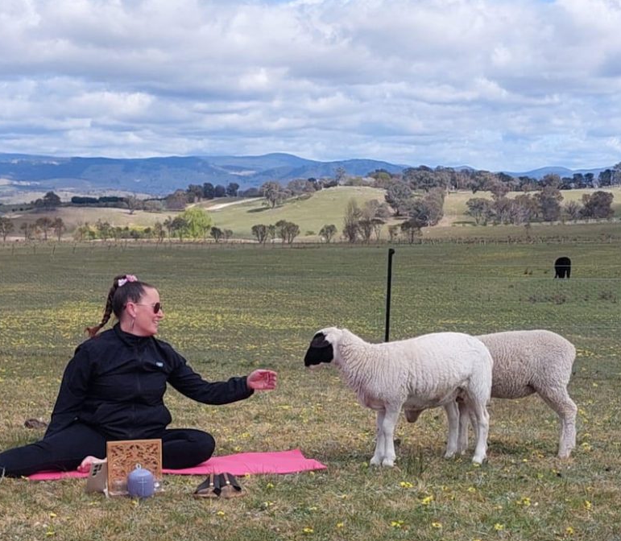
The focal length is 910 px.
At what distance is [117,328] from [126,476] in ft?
5.11

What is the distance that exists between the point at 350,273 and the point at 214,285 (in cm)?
1159

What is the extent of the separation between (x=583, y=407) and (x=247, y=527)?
26.0 feet

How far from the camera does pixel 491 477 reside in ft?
29.1

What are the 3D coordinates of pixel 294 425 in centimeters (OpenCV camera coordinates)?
(-21, 200, 1186)

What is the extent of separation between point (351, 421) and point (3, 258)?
218 feet

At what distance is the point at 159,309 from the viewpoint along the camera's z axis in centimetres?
883

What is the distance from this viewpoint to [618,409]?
13.4m

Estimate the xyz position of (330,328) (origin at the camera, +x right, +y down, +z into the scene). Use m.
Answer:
(0.21, 0.61, 9.64)

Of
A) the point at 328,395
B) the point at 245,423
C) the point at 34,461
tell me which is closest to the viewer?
the point at 34,461

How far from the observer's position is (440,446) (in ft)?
35.2

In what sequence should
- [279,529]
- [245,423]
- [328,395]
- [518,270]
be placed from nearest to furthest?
[279,529], [245,423], [328,395], [518,270]

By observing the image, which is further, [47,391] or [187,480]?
[47,391]

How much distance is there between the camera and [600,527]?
7.25 metres

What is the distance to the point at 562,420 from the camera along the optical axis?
10241 mm

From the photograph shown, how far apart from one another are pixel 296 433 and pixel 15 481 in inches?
158

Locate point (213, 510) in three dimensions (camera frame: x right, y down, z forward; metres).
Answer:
(-0.80, 1.97, 7.53)

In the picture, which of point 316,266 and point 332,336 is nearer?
point 332,336

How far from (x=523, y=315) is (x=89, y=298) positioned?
1822 cm

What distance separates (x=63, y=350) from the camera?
20.9 metres

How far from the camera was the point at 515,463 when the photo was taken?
971cm

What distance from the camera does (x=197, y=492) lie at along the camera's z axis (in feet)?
26.0

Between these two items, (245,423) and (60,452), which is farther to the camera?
(245,423)
